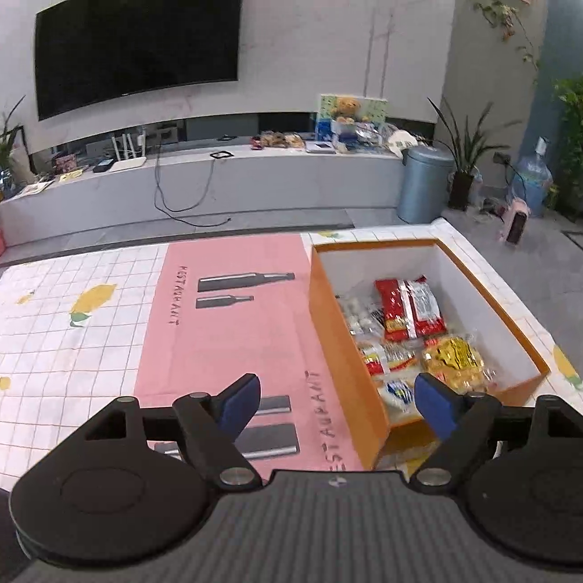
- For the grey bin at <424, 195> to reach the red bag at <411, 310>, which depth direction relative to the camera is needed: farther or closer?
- closer
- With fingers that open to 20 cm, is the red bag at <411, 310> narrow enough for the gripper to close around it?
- yes
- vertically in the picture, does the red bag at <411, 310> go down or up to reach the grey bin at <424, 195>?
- up
